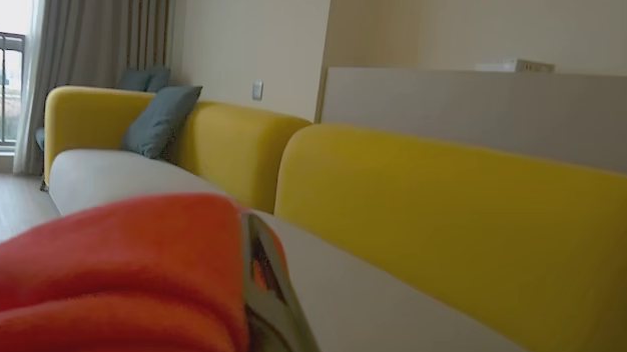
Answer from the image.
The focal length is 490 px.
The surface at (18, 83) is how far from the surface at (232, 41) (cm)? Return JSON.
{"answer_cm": 170.1}

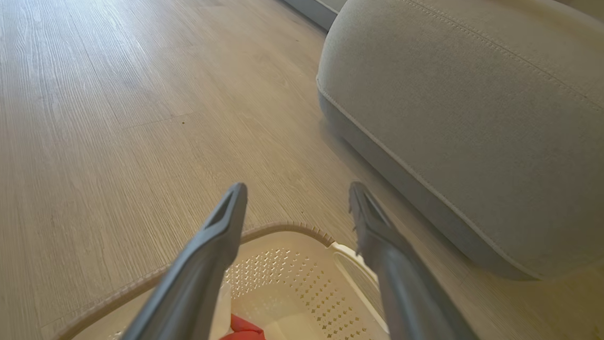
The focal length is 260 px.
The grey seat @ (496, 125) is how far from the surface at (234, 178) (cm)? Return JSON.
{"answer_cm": 43.4}

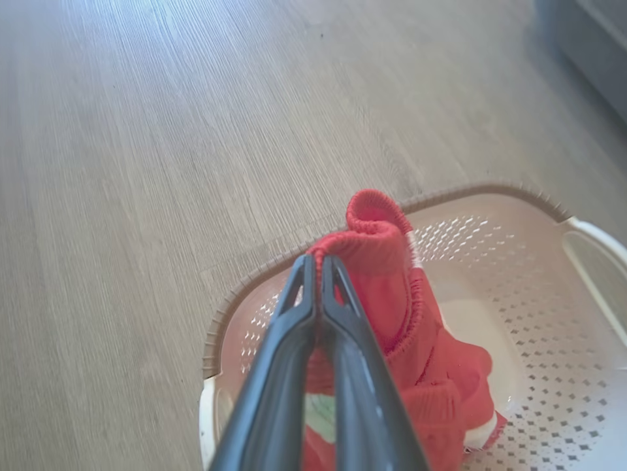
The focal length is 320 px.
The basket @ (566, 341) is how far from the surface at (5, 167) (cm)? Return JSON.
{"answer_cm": 72.5}

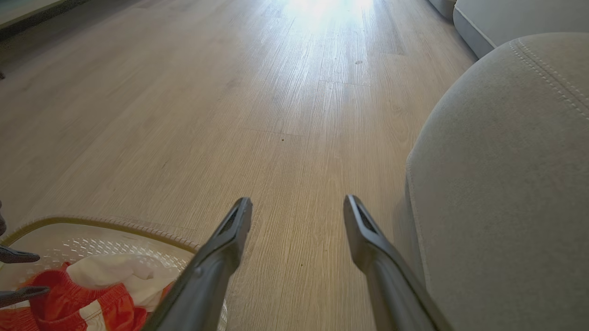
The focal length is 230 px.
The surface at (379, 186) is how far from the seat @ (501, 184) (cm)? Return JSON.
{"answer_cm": 31.7}

